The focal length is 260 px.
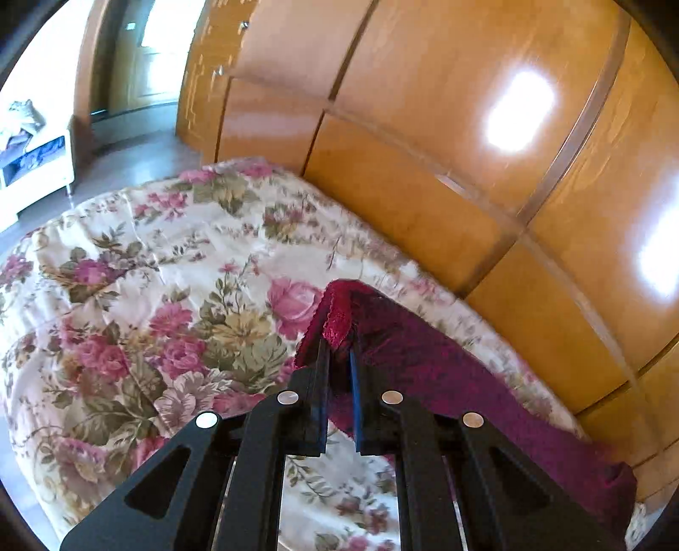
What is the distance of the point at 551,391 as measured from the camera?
13.05 inches

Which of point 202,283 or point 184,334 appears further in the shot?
point 202,283

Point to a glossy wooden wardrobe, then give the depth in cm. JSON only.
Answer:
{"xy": [425, 127], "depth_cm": 33.7}

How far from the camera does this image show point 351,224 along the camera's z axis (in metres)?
0.396

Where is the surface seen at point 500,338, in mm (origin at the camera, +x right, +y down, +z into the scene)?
(259, 91, 358)

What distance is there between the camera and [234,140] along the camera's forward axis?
24.73 inches

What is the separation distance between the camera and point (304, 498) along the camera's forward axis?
0.483ft

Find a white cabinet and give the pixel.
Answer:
(33, 170)

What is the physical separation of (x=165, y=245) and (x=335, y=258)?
20.7 cm

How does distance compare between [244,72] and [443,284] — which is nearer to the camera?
[443,284]

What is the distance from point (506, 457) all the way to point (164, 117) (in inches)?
119.08

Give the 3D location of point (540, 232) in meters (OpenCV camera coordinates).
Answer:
(0.292, -0.071, 0.292)

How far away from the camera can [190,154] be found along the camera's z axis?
160.9 cm

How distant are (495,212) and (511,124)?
13.7cm

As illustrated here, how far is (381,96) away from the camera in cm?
35.0

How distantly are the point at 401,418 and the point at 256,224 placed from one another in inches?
11.79

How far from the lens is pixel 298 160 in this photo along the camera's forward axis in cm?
52.0

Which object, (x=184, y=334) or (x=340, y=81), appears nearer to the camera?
(x=184, y=334)

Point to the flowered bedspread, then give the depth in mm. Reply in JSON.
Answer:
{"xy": [170, 270], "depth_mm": 229}

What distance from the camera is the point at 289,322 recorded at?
9.72 inches
